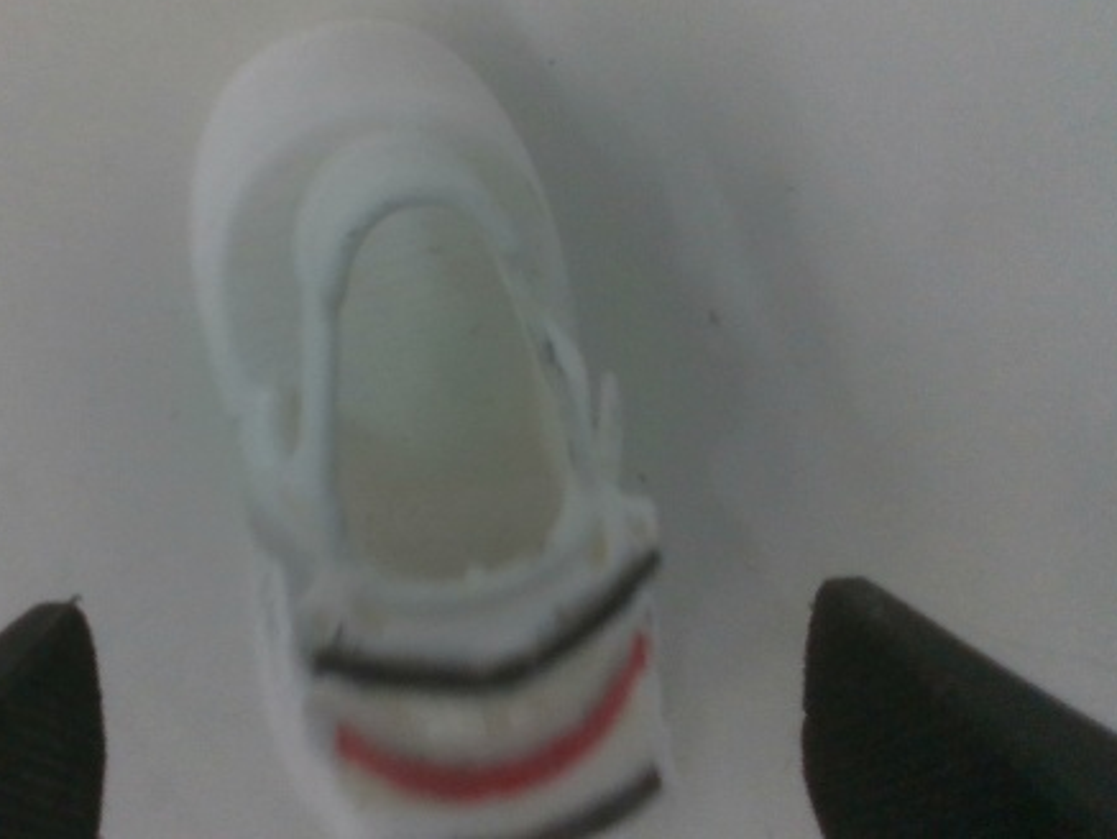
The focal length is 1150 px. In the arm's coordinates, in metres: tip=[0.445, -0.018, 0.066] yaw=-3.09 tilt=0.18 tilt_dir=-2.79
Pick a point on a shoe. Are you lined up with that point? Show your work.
Shoe: at (430, 431)
Where the gripper would land: (395, 482)
Error right in the picture ≈ 0.005 m
Error up in the picture ≈ 0.007 m
Picture right, in the arm's axes = (cos(yaw), sin(yaw)) = (cos(-3.09), sin(-3.09)) = (-0.999, -0.052)
Picture up, in the arm's axes = (-sin(yaw), cos(yaw)) = (0.052, -0.999)
Move = error right × picture right + error up × picture up = 0.005 × (-0.999, -0.052) + 0.007 × (0.052, -0.999) = (-0.005, -0.007) m
Target = tip + move = (0.445, -0.018) + (-0.005, -0.007) = (0.440, -0.025) m
Distance to move = √((-0.005)² + (-0.007)²) = 0.009 m
Lined up (within 0.02 m)? 0.009 < 0.02, so yes
